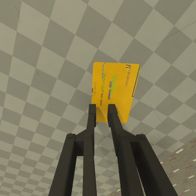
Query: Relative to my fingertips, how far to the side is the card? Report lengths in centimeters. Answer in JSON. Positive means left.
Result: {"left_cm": -1.5}
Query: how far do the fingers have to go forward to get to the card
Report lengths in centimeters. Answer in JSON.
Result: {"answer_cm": 0.8}
